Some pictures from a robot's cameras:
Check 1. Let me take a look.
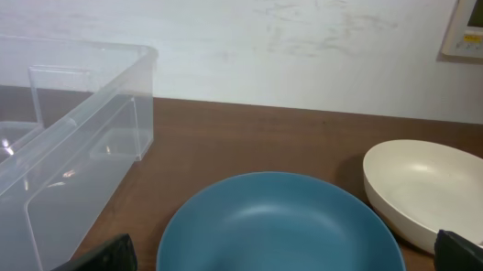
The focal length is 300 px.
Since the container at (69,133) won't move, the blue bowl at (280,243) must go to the left in the image to meet it.
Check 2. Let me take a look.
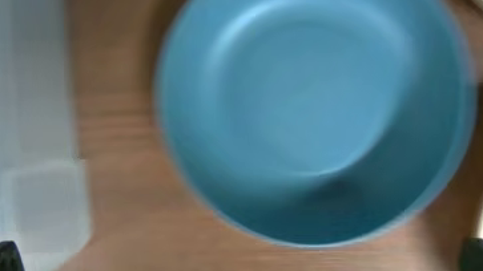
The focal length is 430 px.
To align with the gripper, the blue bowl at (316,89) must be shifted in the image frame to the left.
